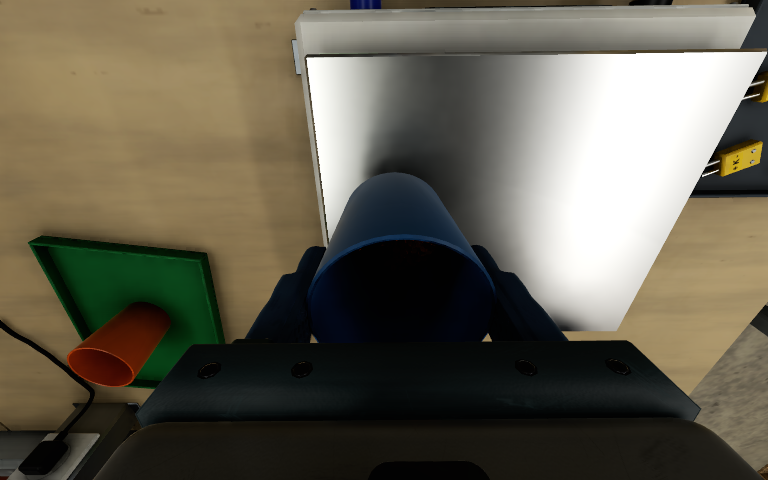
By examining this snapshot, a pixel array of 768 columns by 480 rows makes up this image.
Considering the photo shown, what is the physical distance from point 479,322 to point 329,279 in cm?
7.0

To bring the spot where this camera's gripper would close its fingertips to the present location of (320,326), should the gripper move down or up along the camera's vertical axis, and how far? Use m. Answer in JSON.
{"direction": "down", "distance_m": 0.024}

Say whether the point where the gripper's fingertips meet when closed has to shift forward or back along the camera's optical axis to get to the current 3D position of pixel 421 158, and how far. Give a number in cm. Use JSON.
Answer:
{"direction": "forward", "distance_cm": 4.9}

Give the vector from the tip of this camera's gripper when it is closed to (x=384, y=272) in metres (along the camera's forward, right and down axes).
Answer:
(0.027, -0.006, 0.009)

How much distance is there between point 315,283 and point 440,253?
92 mm

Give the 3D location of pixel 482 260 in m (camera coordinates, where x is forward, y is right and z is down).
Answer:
(0.142, 0.047, 0.010)

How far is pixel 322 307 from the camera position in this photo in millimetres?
131

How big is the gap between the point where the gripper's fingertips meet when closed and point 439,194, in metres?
0.09

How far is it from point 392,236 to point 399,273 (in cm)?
9.5

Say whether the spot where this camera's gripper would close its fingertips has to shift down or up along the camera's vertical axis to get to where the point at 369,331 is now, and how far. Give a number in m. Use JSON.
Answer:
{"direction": "down", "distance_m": 0.034}

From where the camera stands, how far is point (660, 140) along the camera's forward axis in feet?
0.68

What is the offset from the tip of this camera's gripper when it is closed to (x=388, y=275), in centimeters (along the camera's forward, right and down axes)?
(2.6, -0.4, 1.0)

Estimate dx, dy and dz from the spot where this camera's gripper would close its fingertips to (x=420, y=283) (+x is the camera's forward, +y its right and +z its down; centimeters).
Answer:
(1.4, 1.5, 1.4)

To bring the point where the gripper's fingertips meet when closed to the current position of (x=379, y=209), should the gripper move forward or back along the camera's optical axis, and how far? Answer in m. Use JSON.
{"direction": "back", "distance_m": 0.042}

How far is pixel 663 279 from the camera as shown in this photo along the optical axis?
40.4cm

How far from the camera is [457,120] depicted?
199mm

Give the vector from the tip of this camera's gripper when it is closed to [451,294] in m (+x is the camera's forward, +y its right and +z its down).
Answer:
(-0.010, 0.028, 0.016)

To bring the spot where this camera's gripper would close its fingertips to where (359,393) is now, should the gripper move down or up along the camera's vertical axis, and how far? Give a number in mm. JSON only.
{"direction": "down", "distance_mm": 20}

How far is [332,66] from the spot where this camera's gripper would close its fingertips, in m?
0.13

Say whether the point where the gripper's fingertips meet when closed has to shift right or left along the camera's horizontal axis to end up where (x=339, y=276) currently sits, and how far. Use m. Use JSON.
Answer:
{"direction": "left", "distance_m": 0.030}
